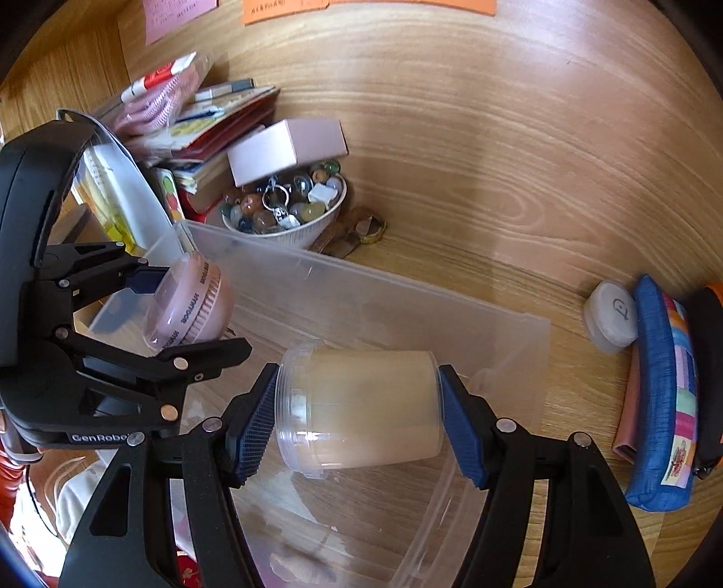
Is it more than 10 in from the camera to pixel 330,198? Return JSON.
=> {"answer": false}
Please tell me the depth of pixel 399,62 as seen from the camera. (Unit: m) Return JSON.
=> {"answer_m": 0.143}
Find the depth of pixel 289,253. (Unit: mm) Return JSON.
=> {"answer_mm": 154}
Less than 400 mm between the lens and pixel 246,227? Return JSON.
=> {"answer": true}
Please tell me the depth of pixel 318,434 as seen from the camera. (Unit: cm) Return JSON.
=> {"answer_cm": 9.5}
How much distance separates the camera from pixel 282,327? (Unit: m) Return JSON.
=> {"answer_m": 0.207}
